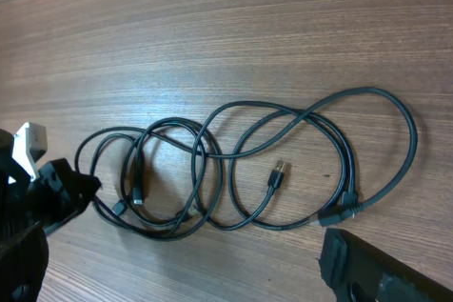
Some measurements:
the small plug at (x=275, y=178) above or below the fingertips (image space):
Above
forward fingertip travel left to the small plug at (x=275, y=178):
223 millimeters
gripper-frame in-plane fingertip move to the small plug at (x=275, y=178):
Right 96 millimeters and down 123 millimeters
